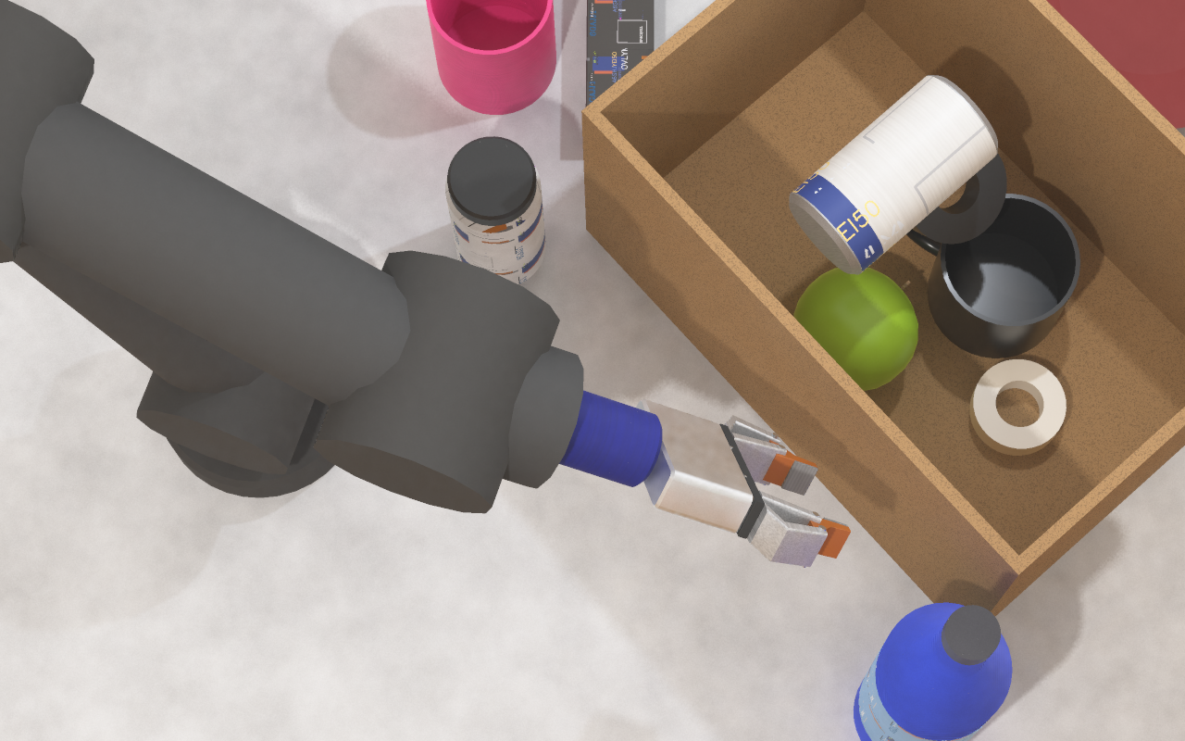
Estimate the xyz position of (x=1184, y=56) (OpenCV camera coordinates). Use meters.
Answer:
(0.412, -0.218, 1.788)

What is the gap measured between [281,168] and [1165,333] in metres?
0.614

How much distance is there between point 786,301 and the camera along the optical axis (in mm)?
1743

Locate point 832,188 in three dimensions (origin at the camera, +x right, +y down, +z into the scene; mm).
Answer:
(147, -111, 1566)

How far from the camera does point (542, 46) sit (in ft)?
5.625

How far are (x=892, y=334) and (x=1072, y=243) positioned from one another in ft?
0.440

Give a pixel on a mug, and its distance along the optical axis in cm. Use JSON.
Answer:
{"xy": [1004, 280], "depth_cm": 174.2}

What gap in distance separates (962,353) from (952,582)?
191mm

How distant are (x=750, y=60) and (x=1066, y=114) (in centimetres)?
21.0

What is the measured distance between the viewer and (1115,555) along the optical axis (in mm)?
1696

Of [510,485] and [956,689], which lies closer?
[956,689]

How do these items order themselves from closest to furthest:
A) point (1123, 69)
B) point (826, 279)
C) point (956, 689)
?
point (956, 689)
point (826, 279)
point (1123, 69)

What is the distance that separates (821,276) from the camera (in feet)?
5.538

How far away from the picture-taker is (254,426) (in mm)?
1586

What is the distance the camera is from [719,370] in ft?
5.665

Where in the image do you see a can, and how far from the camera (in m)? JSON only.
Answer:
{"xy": [893, 174], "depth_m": 1.563}

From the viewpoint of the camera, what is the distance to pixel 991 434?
1.697m

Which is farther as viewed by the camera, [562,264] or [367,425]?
[562,264]

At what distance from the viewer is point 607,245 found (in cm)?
174.3
